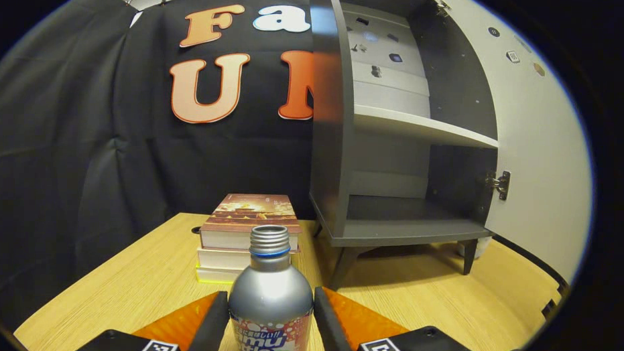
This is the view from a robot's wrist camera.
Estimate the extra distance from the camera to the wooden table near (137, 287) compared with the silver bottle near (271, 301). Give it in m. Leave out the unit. 0.14
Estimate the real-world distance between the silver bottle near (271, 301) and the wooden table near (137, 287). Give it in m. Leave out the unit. 0.36
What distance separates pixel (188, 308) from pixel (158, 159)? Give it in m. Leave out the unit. 0.82
